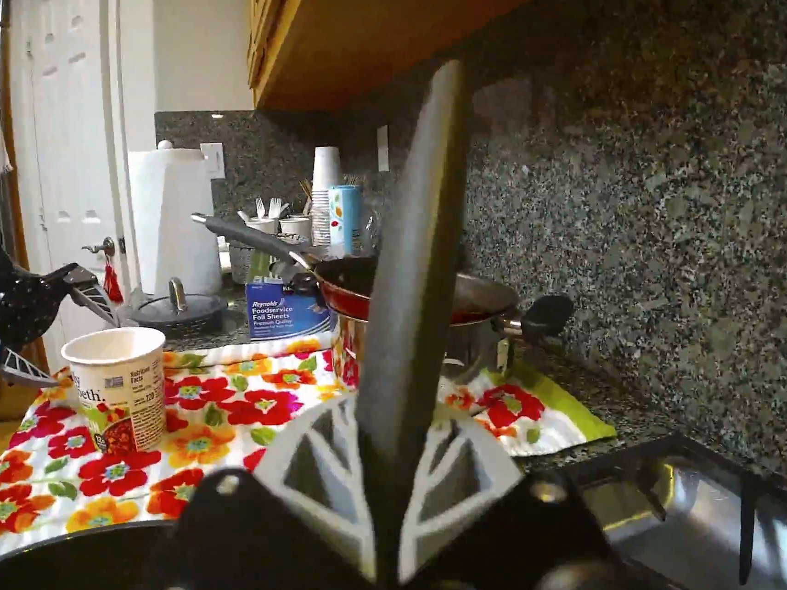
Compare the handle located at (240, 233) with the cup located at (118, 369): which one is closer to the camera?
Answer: cup
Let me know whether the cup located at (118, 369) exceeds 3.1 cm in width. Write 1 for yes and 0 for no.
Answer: 1
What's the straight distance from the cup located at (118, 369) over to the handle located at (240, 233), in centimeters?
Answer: 23.4
